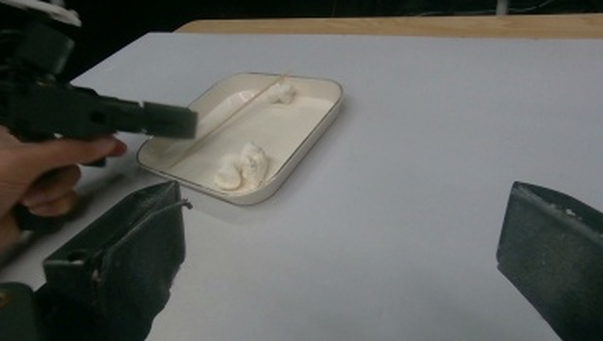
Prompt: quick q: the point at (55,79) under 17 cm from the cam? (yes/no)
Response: No

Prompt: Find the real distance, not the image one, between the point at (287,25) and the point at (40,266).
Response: Approximately 45.7 cm

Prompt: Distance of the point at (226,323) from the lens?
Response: Approximately 19.5 cm

